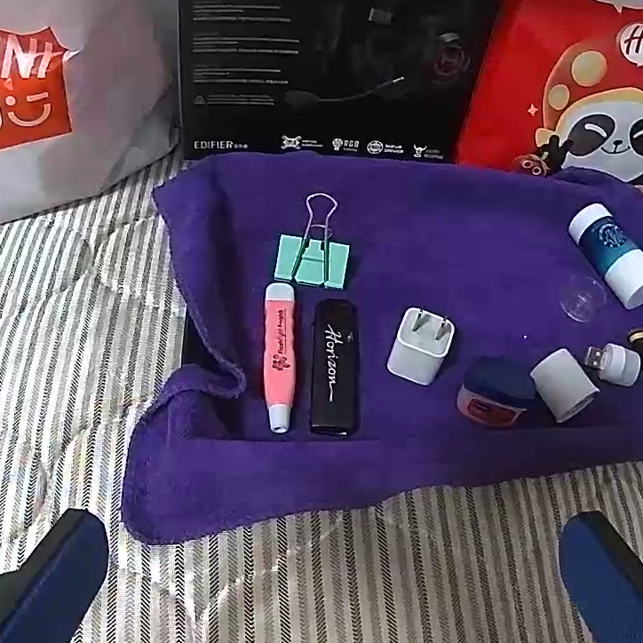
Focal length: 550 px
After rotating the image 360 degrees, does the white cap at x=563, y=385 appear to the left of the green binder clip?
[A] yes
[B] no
B

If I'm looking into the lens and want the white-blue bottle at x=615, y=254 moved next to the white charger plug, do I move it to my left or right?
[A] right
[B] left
A

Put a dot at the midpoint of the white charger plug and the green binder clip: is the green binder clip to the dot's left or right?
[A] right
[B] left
B

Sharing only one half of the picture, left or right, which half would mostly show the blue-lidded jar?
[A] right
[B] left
A

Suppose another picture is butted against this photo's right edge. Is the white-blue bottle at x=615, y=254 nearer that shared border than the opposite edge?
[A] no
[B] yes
B

